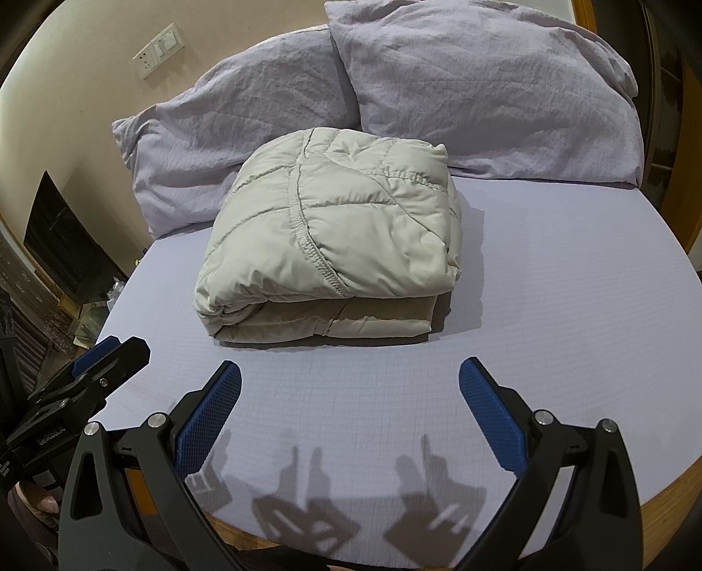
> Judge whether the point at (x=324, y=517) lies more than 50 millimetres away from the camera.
yes
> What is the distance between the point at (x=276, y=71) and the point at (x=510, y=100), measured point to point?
~331 millimetres
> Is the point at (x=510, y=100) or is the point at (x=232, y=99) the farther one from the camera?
the point at (x=232, y=99)
